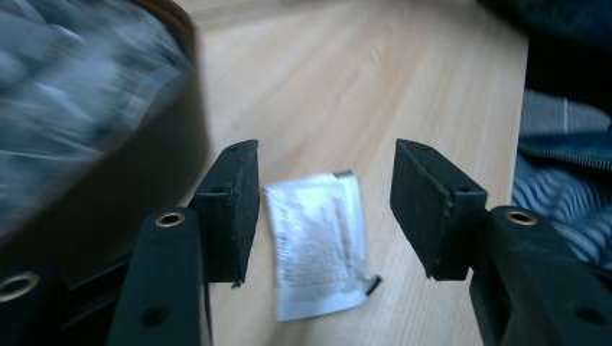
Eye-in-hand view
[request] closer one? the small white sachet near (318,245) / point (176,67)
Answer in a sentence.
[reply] The small white sachet near (318,245) and point (176,67) differ in depth, and the closer of them is point (176,67).
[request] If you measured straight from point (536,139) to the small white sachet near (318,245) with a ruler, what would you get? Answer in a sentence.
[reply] From point (536,139) to the small white sachet near (318,245) it is 8.3 inches.
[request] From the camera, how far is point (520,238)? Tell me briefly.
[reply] The range from the camera to point (520,238) is 2.5 inches.
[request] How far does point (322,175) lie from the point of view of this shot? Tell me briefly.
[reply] The distance from the camera to point (322,175) is 6.8 inches.
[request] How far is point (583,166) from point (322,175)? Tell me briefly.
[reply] From point (583,166) to point (322,175) it is 7.7 inches.
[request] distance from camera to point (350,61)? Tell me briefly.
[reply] The distance from the camera to point (350,61) is 9.2 inches.
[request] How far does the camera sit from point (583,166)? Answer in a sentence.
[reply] In this image, the depth of point (583,166) is roughly 8.7 inches.
